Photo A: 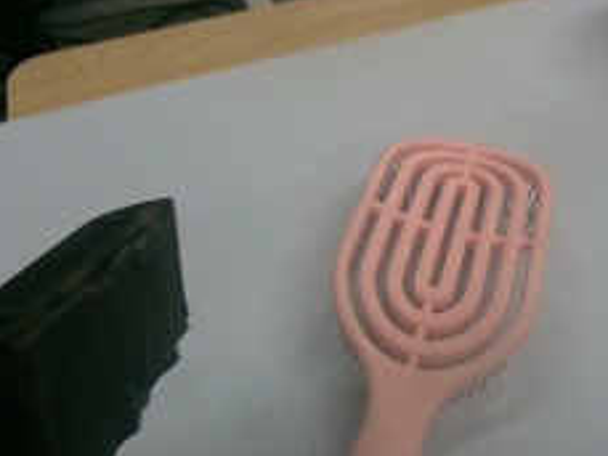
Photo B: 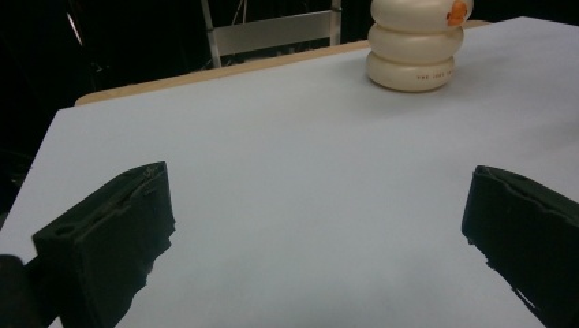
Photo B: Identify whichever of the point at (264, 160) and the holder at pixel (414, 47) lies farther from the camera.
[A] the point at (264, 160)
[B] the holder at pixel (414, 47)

B

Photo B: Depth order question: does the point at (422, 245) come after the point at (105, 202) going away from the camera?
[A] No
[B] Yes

B

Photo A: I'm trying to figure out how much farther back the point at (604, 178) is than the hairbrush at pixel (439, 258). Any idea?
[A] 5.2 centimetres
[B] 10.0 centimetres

A

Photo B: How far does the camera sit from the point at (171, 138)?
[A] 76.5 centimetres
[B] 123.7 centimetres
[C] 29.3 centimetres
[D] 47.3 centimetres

C

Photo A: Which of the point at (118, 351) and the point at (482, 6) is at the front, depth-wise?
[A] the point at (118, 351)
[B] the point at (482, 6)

A

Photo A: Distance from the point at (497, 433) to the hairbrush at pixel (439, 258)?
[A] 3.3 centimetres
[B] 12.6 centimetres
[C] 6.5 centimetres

C

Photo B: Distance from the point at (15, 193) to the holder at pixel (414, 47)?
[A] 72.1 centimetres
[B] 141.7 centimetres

B

